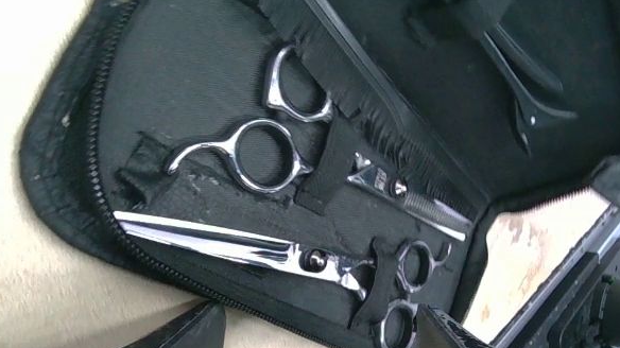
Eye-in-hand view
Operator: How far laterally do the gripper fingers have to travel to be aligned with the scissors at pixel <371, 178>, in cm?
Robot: 2.0 to the right
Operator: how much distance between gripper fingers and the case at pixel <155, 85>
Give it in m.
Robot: 0.083
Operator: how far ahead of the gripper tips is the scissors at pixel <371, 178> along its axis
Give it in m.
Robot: 0.064
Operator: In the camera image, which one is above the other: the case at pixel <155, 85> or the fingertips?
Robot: the case at pixel <155, 85>
